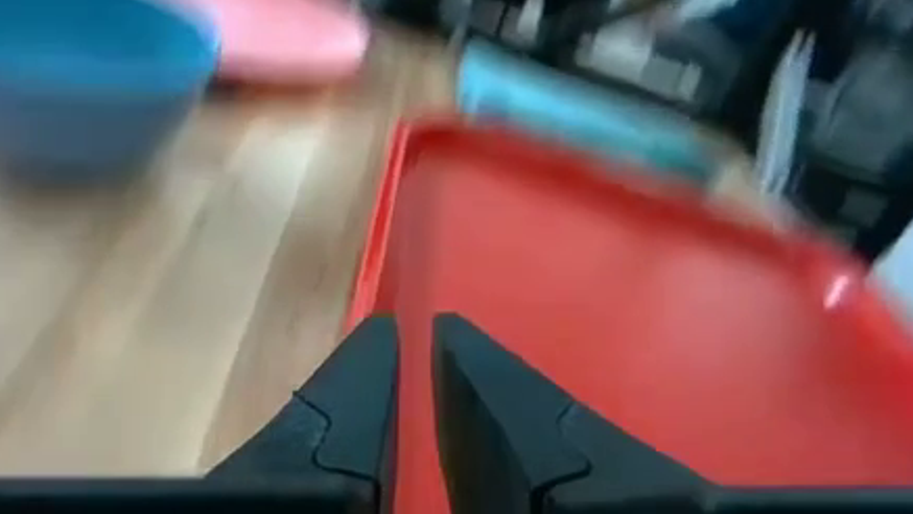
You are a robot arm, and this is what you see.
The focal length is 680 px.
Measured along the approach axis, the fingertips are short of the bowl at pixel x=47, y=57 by 29 cm.
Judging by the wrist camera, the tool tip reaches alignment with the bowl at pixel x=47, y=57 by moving up.
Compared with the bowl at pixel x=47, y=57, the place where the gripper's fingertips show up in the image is lower.
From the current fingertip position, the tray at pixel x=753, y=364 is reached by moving 21 cm right, 14 cm down and 23 cm forward.
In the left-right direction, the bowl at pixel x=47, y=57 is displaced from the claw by 19 cm left.
